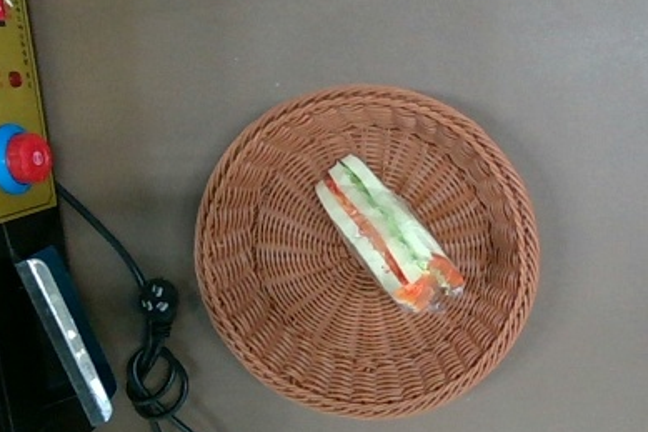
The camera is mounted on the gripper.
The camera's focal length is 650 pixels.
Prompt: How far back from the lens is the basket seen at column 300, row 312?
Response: 605 mm from the camera.

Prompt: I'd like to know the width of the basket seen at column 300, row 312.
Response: That'd be about 291 mm.

